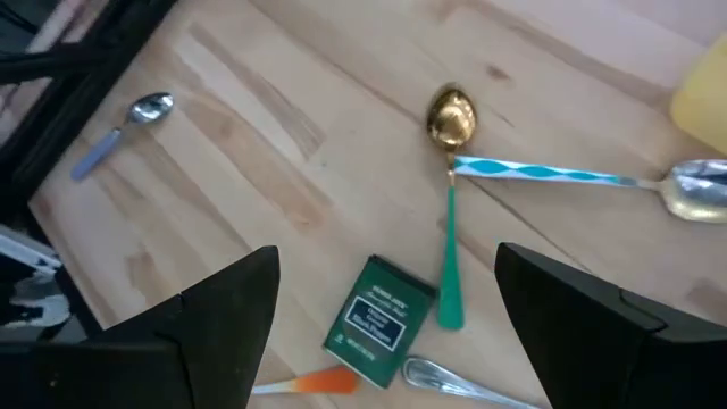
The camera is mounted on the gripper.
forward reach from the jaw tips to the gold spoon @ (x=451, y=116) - 21 centimeters
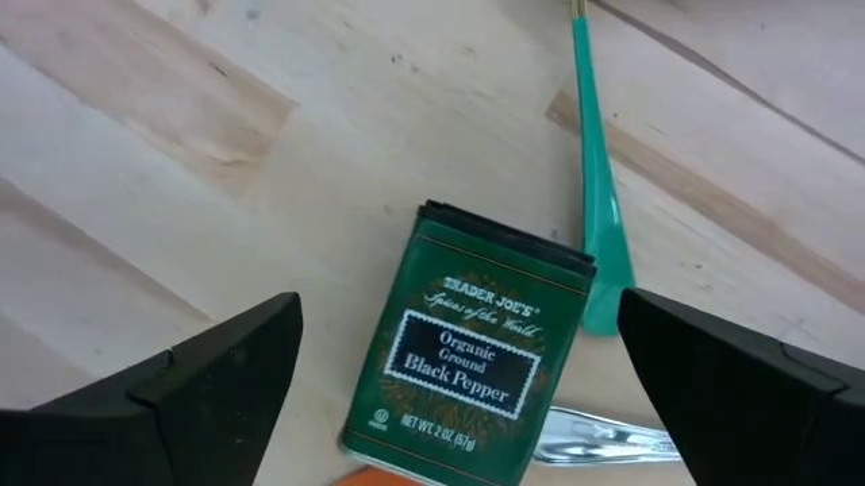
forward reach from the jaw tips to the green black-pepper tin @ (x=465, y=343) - 2 centimeters
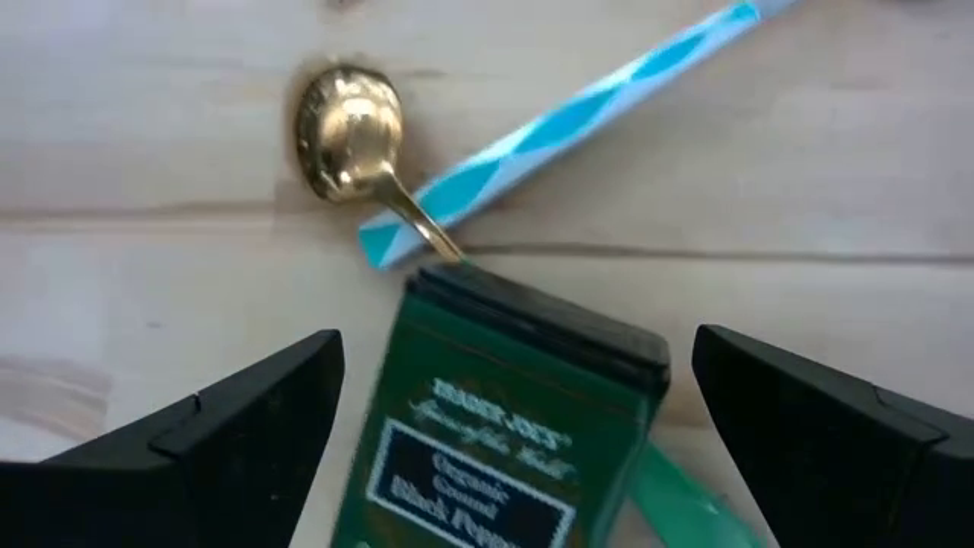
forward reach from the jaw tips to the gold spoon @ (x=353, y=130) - 6 centimeters
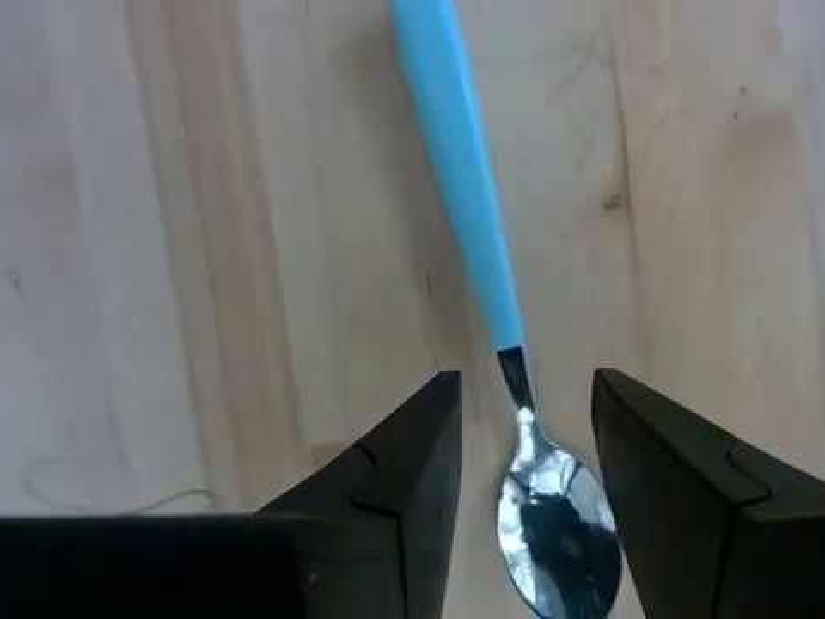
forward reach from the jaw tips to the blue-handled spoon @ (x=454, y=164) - 4 centimeters
